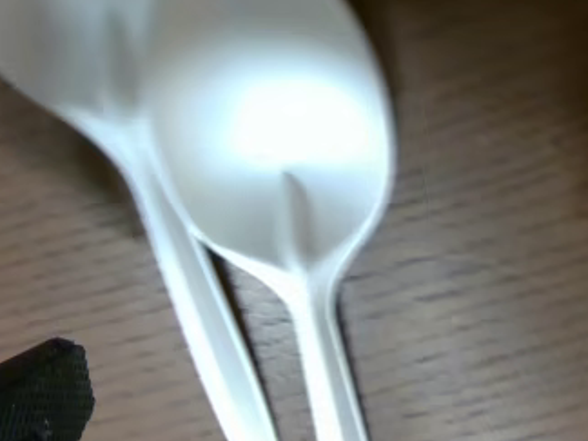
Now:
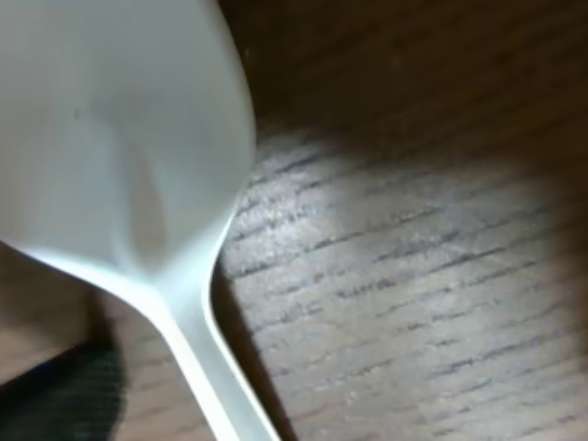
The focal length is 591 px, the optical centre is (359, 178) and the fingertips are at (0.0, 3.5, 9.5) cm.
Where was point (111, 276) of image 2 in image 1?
[273, 272]
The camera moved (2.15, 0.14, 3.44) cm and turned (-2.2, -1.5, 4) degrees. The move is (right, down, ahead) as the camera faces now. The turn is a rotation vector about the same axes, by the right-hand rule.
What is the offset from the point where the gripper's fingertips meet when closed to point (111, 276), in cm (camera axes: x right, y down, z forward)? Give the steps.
In image 1: (273, 272)
Lens distortion: small
Corrected for the turn = (273, 272) rotated by (2.2, 1.5, -4) degrees = (295, 254)
Parallax in x = 295 - 111 = 184 px
Pixels from centre = 295 - 359 = -64 px
Depth = (focal length × move right - pixels from centre × move ahead) / parallax = (591 × 2.15 - (-64) × 3.44) / 184 = (1270.65 - (-220.16)) / 184 = 1490.81 / 184 = 8.1 cm
Right of the camera = (x - centre x) × depth / focal length = (111 - 359) × 8.1 / 591 = -3.4 cm
Down from the camera = (y - centre y) × depth / focal length = (276 - 178) × 8.1 / 591 = 1.3 cm
From the fingertips = (right, down, depth) - fingertips = (-3.4, 1.3, 8.1) - (0.0, 3.5, 9.5) = (-3.4, -2.2, -1.4) cm
Would closing now pinch that exact spot? no
